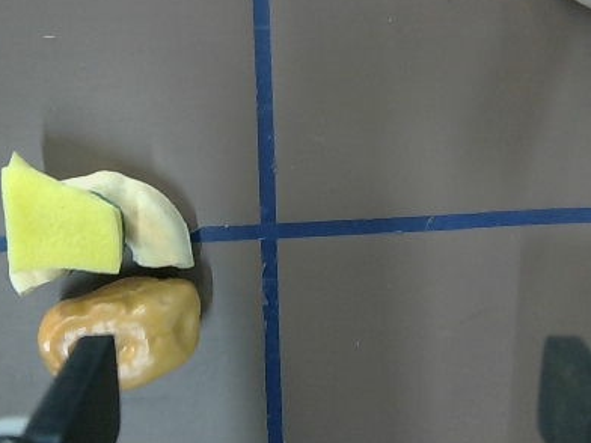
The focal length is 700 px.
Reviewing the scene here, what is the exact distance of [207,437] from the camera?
44.7cm

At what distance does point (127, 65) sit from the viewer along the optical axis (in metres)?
0.403

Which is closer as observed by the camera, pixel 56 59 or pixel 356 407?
pixel 56 59

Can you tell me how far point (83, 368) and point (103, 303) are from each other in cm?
26.9

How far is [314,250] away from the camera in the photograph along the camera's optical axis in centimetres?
43.3

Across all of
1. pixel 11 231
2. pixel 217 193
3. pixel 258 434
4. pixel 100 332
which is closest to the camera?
pixel 11 231

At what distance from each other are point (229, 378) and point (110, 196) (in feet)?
0.459

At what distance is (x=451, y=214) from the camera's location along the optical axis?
435mm

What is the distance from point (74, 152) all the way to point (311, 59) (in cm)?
15.1

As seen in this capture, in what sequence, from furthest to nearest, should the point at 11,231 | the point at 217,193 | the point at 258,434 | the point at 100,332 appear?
the point at 258,434
the point at 217,193
the point at 100,332
the point at 11,231

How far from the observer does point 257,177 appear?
1.381 ft

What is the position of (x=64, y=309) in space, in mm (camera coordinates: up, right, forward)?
(-49, -130, 389)

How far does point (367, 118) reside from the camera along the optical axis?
421mm

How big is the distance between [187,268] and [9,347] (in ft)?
0.394

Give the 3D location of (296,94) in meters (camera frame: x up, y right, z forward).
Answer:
(0.076, 0.000, 0.414)

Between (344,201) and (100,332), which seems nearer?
(100,332)

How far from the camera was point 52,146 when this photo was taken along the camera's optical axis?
40.8cm

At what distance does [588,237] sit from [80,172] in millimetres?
317

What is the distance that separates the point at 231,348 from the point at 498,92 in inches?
8.98

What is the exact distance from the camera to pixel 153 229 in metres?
0.394

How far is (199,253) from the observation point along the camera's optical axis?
0.428 meters

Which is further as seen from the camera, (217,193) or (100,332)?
(217,193)

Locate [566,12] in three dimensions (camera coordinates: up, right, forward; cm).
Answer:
(12.7, 16.5, 42.5)
